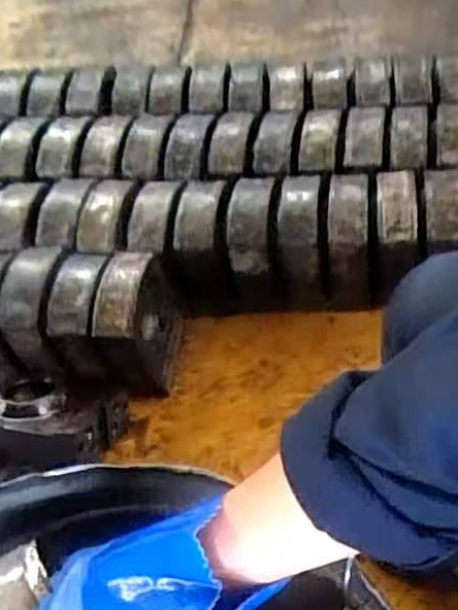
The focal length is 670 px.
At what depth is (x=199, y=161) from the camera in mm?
1133

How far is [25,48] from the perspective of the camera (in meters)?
1.766

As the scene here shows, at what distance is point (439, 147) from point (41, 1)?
1308 mm

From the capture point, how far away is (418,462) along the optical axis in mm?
311

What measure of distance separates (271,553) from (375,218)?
2.210 feet

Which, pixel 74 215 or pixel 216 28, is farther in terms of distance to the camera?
pixel 216 28

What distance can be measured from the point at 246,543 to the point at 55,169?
0.890 m

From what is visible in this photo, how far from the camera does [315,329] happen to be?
1064 millimetres

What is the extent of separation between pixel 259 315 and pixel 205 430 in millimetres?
216

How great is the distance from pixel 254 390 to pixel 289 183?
12.55 inches

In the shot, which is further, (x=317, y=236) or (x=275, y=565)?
(x=317, y=236)

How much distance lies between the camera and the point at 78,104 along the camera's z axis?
130.1 centimetres

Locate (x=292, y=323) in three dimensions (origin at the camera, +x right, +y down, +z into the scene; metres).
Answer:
(0.106, 0.033, 1.078)

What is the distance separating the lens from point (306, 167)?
3.572ft

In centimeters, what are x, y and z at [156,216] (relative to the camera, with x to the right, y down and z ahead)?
(-10.1, -12.4, 106.0)

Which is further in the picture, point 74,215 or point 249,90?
point 249,90

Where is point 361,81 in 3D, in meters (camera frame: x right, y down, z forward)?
(0.232, -0.370, 1.183)

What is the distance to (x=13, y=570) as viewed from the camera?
1.796 feet

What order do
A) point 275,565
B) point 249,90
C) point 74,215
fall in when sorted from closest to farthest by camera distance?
point 275,565 < point 74,215 < point 249,90

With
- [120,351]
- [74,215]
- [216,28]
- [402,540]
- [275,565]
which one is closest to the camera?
[402,540]

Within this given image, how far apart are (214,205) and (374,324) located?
30.1cm

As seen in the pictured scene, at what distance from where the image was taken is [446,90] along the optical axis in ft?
3.573

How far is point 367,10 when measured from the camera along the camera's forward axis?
5.210 feet
